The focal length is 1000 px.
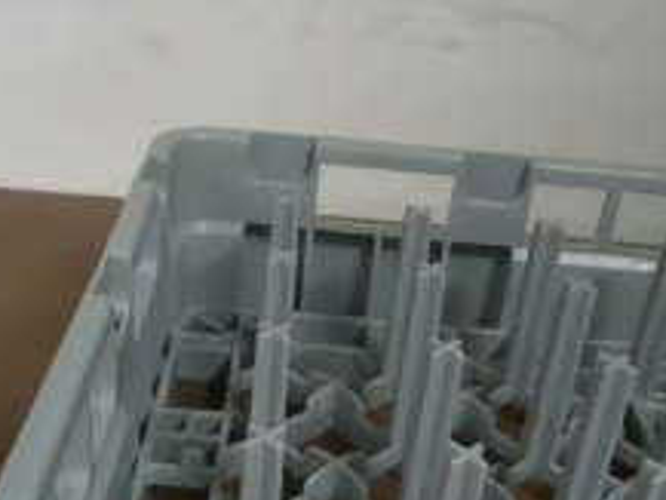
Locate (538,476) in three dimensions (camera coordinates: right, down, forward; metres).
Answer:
(0.083, 0.092, 0.399)

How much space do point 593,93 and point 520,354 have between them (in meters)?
0.232

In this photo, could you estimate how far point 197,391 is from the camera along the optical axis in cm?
42.6

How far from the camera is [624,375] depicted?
1.073 feet

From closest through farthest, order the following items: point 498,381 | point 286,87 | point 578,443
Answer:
point 578,443 → point 498,381 → point 286,87

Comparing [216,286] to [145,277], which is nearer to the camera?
[145,277]

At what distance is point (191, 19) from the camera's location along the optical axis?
0.594 metres

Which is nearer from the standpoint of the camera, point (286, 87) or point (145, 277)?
point (145, 277)

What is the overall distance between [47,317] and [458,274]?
20.5cm

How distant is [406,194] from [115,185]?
22.9 centimetres

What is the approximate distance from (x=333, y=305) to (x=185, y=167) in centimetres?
9.7

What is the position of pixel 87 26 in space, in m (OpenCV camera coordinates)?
(-0.145, -0.131, 0.593)

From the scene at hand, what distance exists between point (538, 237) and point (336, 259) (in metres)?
0.093

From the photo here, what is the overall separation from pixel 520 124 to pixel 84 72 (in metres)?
0.269

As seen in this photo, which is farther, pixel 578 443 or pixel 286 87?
pixel 286 87

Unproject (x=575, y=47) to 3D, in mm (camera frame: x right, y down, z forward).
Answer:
(145, -120, 614)

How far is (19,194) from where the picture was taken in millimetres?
629

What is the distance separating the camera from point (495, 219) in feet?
1.528

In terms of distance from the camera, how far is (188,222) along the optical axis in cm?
45.3

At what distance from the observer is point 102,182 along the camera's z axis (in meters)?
0.635

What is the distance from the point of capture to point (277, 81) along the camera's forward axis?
61.1 centimetres

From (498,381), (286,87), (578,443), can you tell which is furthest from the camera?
(286,87)

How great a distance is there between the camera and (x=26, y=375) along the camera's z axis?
448mm
